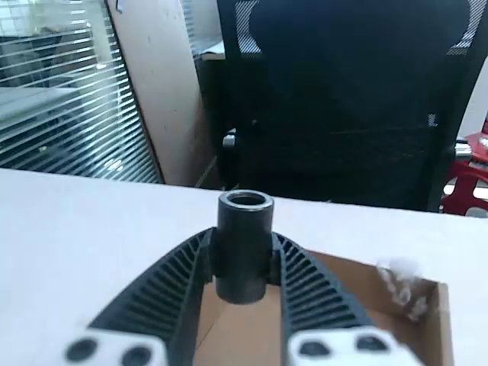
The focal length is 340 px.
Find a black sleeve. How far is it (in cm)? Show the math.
Position in the image: (244, 255)
Edges: (240, 304), (244, 190)
Apparent size = √((244 − 240)² + (304 − 190)²) = 114 px
Real size ≈ 4.2 cm
Depth = focal length × real size / apparent size = 340 × 4.2 / 114 = 12.5 cm
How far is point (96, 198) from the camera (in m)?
0.47
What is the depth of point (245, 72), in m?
0.64
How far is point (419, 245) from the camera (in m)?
0.34
